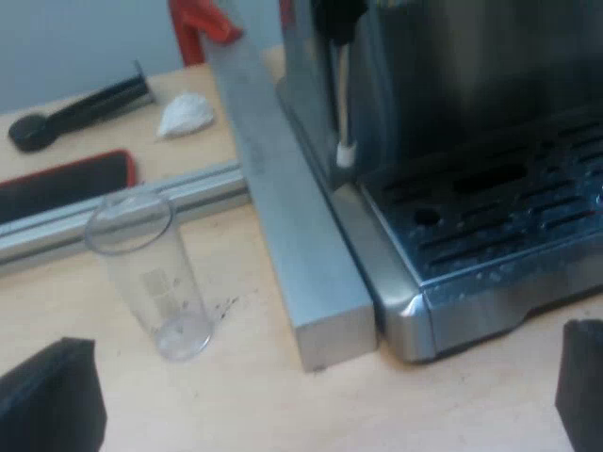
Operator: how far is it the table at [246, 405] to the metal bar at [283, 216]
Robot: 135 mm
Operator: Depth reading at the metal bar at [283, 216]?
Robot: 418 mm
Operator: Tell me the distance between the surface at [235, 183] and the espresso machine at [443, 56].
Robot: 199 mm
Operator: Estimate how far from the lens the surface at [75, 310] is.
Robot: 448 mm
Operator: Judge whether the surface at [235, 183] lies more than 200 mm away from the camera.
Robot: yes
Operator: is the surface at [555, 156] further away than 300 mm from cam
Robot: yes
